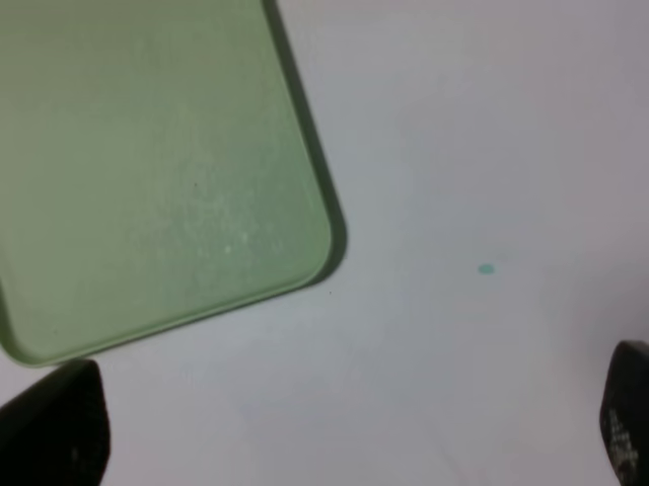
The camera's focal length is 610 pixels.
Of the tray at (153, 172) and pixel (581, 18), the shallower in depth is pixel (581, 18).
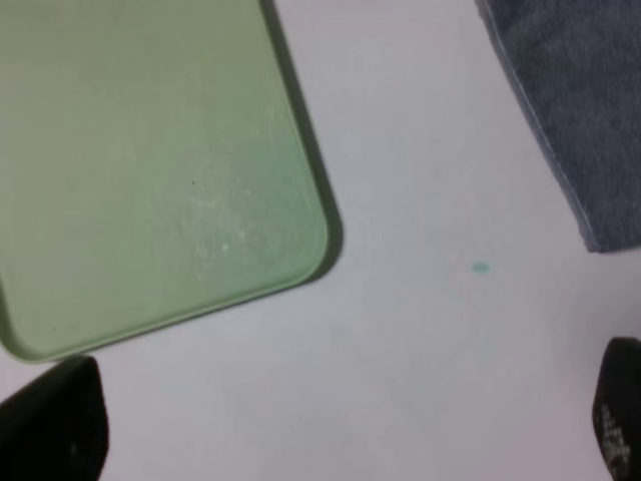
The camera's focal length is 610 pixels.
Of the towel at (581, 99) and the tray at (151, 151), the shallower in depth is the towel.
